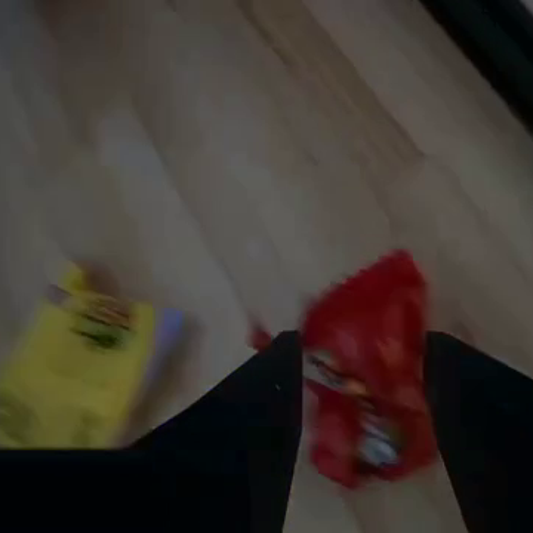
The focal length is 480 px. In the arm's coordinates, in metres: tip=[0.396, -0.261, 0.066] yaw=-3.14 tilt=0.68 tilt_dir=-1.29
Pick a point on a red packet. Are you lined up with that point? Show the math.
Red packet: at (363, 376)
Spot straight below the gripper: (384, 365)
Offset right in the picture ≈ -0.007 m
Offset up in the picture ≈ -0.003 m
Picture right, in the arm's axes = (cos(yaw), sin(yaw)) = (cos(-3.14), sin(-3.14)) = (-1.000, -0.002)
Picture up, in the arm's axes = (-sin(yaw), cos(yaw)) = (0.002, -1.000)
Move = offset right · picture right + offset up · picture up = -0.007 · (-1.000, -0.002) + (-0.003) · (0.002, -1.000) = (0.007, 0.003) m
Goal = tip + move = (0.396, -0.261) + (0.007, 0.003) = (0.403, -0.258) m
Distance to move = √(0.007² + 0.003²) = 0.008 m
Lined up (within 0.02 m)? 0.008 < 0.02, so yes
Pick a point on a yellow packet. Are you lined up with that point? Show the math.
Yellow packet: at (83, 363)
Spot straight below the gripper: (384, 365)
Offset right in the picture ≈ -0.117 m
Offset up in the picture ≈ 0.004 m
Picture right, in the arm's axes = (cos(yaw), sin(yaw)) = (cos(-3.14), sin(-3.14)) = (-1.000, -0.002)
Picture up, in the arm's axes = (-sin(yaw), cos(yaw)) = (0.002, -1.000)
Move = offset right · picture right + offset up · picture up = -0.117 · (-1.000, -0.002) + 0.004 · (0.002, -1.000) = (0.117, -0.004) m
Goal = tip + move = (0.396, -0.261) + (0.117, -0.004) = (0.513, -0.265) m
Distance to move = √(0.117² + (-0.004)²) = 0.117 m
Lined up (within 0.02 m)? 0.117 ≥ 0.02, so no
